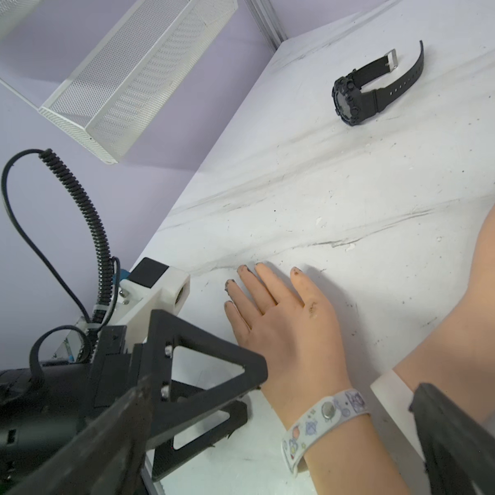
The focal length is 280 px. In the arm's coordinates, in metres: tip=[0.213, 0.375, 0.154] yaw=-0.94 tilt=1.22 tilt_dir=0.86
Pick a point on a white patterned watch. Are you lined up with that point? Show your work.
White patterned watch: pixel (342, 406)
Spot straight below the gripper: (372, 436)
Offset right in the picture: about -0.013 m
Offset up in the picture: about 0.014 m
Picture right, in the arm's axes = (cos(yaw), sin(yaw)) = (cos(-0.94), sin(-0.94)) = (0.590, -0.808)
Picture up, in the arm's axes = (-sin(yaw), cos(yaw)) = (0.808, 0.590)
Move = offset right * picture right + offset up * picture up = -0.013 * (0.590, -0.808) + 0.014 * (0.808, 0.590) = (0.004, 0.019) m
Target = tip + move = (0.213, 0.375) + (0.004, 0.019) = (0.217, 0.394) m
Length of the move = sqrt(0.004^2 + 0.019^2) = 0.019 m
Lined up (within 0.02 m)? 0.019 < 0.02, so yes
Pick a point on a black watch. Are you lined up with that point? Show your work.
Black watch: pixel (359, 105)
Spot straight below the gripper: (372, 436)
Offset right in the picture: about 0.051 m (measured parallel to the ground, though from here the point appears left of the landing spot)
Offset up in the picture: about 0.307 m
Picture right, in the arm's axes = (cos(yaw), sin(yaw)) = (cos(-0.94), sin(-0.94)) = (0.590, -0.808)
Picture up, in the arm's axes = (-sin(yaw), cos(yaw)) = (0.808, 0.590)
Move = offset right * picture right + offset up * picture up = 0.051 * (0.590, -0.808) + 0.307 * (0.808, 0.590) = (0.278, 0.140) m
Target = tip + move = (0.213, 0.375) + (0.278, 0.140) = (0.491, 0.515) m
Length of the move = sqrt(0.278^2 + 0.140^2) = 0.311 m
Lined up (within 0.02 m)? 0.311 >= 0.02, so no
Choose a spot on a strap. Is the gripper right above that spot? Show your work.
Strap: pixel (389, 93)
Spot straight below the gripper: (372, 436)
Offset right in the picture: about 0.085 m
Offset up in the picture: about 0.315 m
Picture right, in the arm's axes = (cos(yaw), sin(yaw)) = (cos(-0.94), sin(-0.94)) = (0.590, -0.808)
Picture up, in the arm's axes = (-sin(yaw), cos(yaw)) = (0.808, 0.590)
Move = offset right * picture right + offset up * picture up = 0.085 * (0.590, -0.808) + 0.315 * (0.808, 0.590) = (0.305, 0.117) m
Target = tip + move = (0.213, 0.375) + (0.305, 0.117) = (0.518, 0.492) m
Length of the move = sqrt(0.305^2 + 0.117^2) = 0.327 m
Lined up (within 0.02 m)? 0.327 >= 0.02, so no
